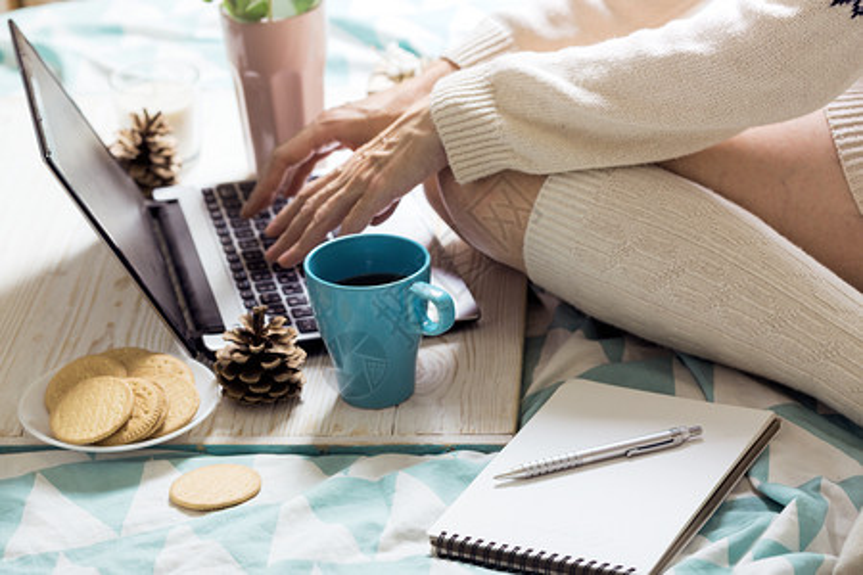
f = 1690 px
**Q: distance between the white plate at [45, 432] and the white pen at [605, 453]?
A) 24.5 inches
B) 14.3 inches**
B) 14.3 inches

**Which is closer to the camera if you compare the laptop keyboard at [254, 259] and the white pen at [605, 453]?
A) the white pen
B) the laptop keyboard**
A) the white pen

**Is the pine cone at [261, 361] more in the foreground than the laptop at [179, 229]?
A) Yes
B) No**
A) Yes

